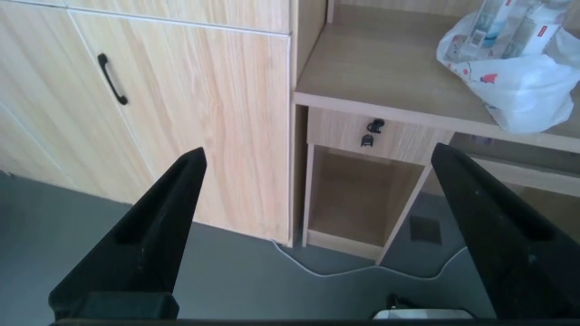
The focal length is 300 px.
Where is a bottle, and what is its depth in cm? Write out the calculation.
Pixel: (545, 16)
Edge pixels: (522, 21), (551, 37)
Span in pixels = √((551 − 522)² + (37 − 21)²) = 33 px
Actual span ≈ 4.8 cm
Depth = focal length × actual span / span in pixels = 300 × 4.8 / 33 = 43.6 cm
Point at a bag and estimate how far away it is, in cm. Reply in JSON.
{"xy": [522, 85], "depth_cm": 44.5}
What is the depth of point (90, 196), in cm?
107.7
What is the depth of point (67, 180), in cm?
100.5
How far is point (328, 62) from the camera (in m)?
0.606
